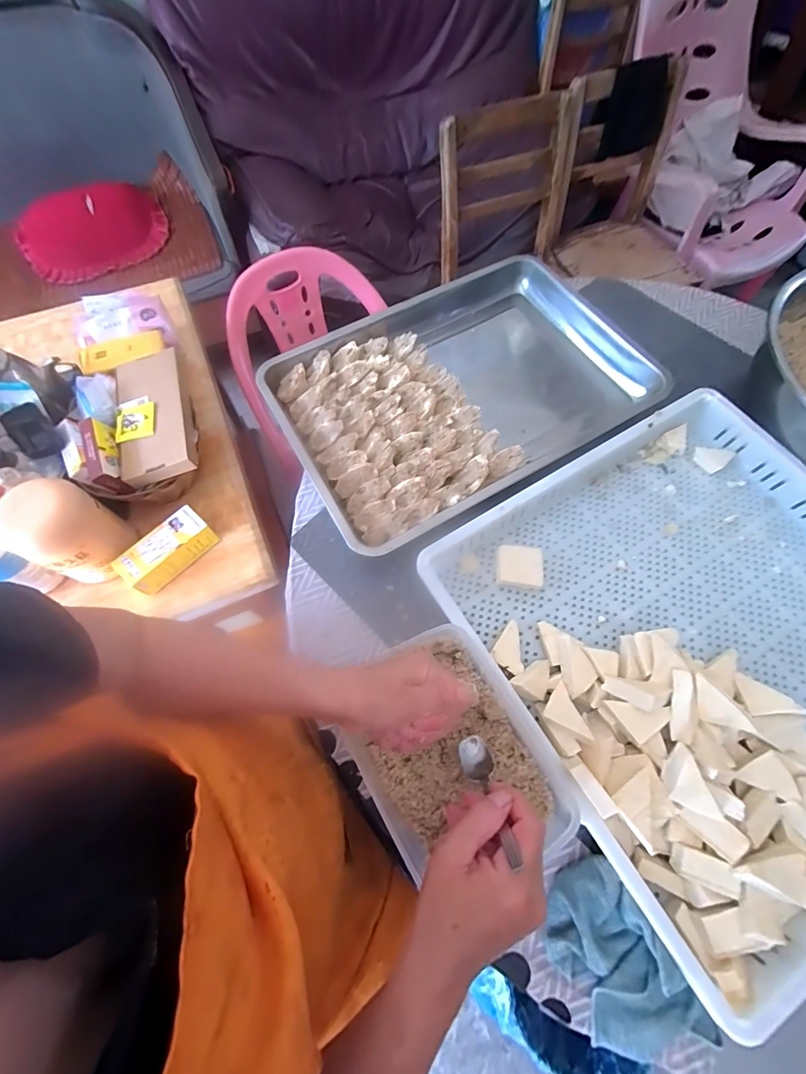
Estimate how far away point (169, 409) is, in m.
0.626
